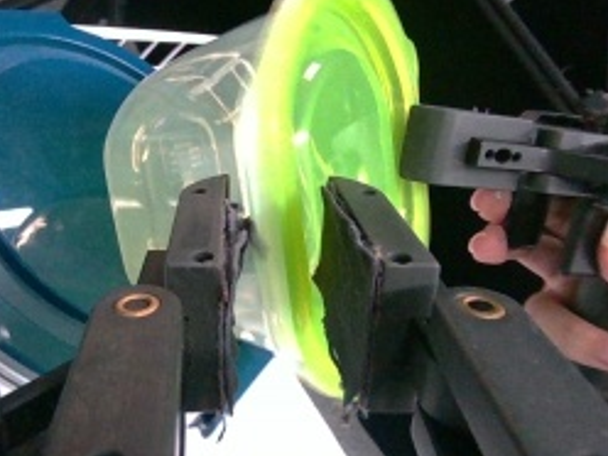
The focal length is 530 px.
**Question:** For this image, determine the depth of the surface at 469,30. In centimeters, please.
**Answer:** 108.9 centimeters

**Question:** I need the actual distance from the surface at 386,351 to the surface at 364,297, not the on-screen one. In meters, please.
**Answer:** 0.008 meters

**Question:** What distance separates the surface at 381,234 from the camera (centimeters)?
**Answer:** 8.5 centimeters

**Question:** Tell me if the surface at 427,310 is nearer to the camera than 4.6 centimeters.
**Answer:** No

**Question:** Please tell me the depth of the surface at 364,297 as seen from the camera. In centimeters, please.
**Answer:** 8.1 centimeters

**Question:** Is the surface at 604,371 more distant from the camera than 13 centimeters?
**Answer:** Yes

